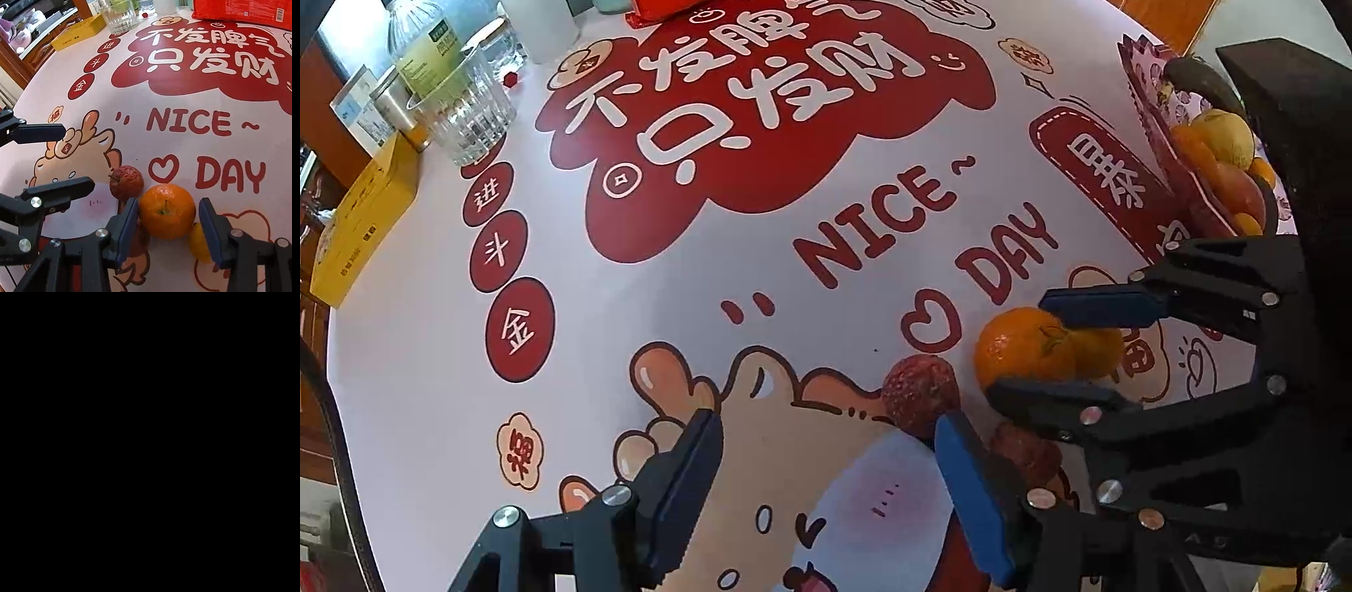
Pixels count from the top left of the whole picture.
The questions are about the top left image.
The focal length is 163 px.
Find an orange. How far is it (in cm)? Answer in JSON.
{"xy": [167, 210], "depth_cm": 10.6}
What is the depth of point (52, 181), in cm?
17.6
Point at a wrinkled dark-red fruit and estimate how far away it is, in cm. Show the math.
Pixel: (126, 181)
Edges: (109, 188), (142, 177)
Apparent size = √((142 - 109)² + (188 - 177)²) = 35 px
True size ≈ 3.1 cm
Distance = focal length × true size / apparent size = 163 × 3.1 / 35 = 14.4 cm
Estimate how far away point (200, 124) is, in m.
0.170
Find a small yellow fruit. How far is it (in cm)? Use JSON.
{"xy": [198, 243], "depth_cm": 10.7}
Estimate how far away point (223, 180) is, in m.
0.145
